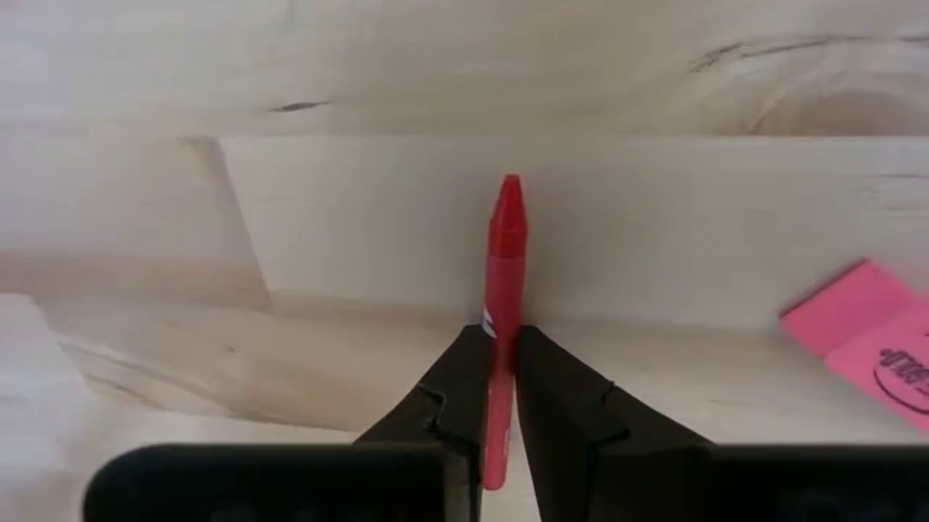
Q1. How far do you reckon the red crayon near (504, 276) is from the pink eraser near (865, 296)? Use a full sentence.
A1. The pink eraser near (865, 296) lies at a distance from the red crayon near (504, 276) of about 6.7 cm.

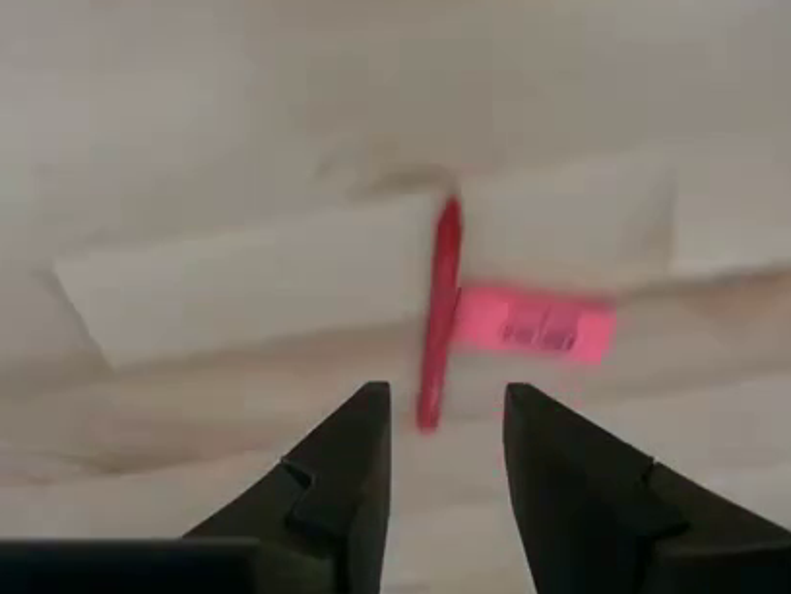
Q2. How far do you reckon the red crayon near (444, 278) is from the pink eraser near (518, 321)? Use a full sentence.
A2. The pink eraser near (518, 321) lies at a distance from the red crayon near (444, 278) of about 2.9 cm.

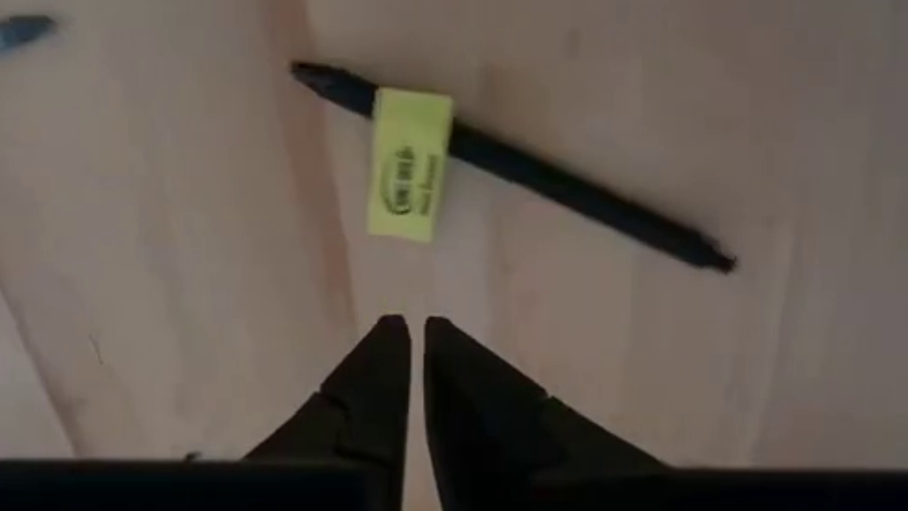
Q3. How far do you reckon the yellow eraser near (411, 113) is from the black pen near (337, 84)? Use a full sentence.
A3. The black pen near (337, 84) lies at a distance from the yellow eraser near (411, 113) of about 2.5 cm.

